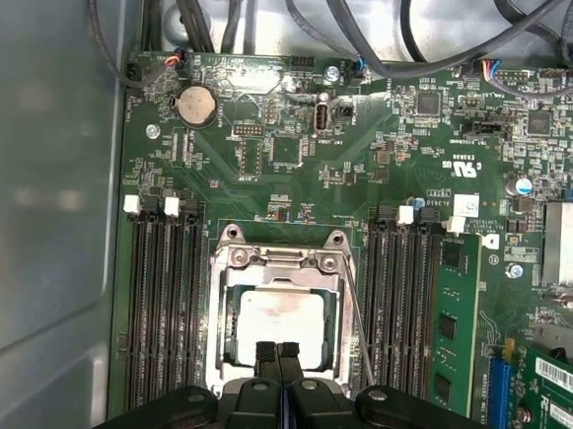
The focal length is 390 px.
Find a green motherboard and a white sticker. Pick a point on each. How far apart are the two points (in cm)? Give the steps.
Green motherboard: at (433, 172), depth ≈ 20.5 cm
White sticker: at (466, 203), depth ≈ 20.4 cm
Difference in the image plane ≈ 2.4 cm
Depth difference = 20.5 - 20.4 = 0.1 cm
Straight-line distance = sqrt(difference in the image plane^2 + depth difference^2) = sqrt(2.4^2 + 0.1^2) = 2.4 cm
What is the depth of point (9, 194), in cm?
12.6
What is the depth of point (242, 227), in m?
0.209
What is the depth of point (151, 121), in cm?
21.2
